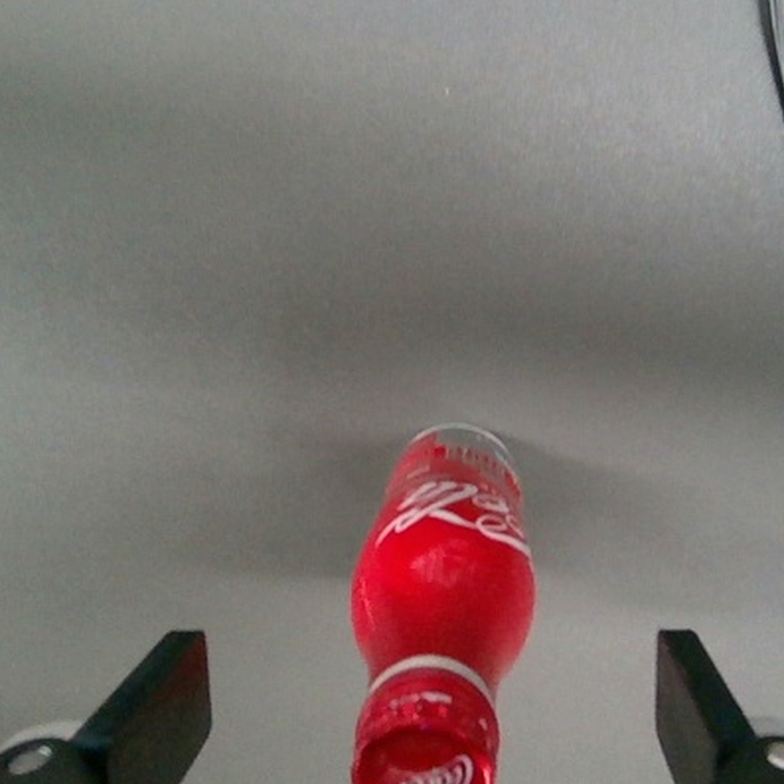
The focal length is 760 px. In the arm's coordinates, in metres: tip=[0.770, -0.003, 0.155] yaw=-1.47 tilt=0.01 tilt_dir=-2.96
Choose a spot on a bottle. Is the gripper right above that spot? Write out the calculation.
Bottle: pixel (443, 579)
Where the gripper would land: (423, 645)
Gap right in the image ≈ 0.003 m
Gap up in the image ≈ 0.001 m
Image right, in the arm's axes = (cos(yaw), sin(yaw)) = (cos(-1.47), sin(-1.47)) = (0.101, -0.995)
Image up, in the arm's axes = (-sin(yaw), cos(yaw)) = (0.995, 0.101)
Move = gap right × image right + gap up × image up = 0.003 × (0.101, -0.995) + 0.001 × (0.995, 0.101) = (0.001, -0.003) m
New position = tip + move = (0.770, -0.003) + (0.001, -0.003) = (0.771, -0.006) m
Length of the move = √(0.001² + (-0.003)²) = 0.003 m
Lined up (within 0.02 m)? 0.003 < 0.02, so yes
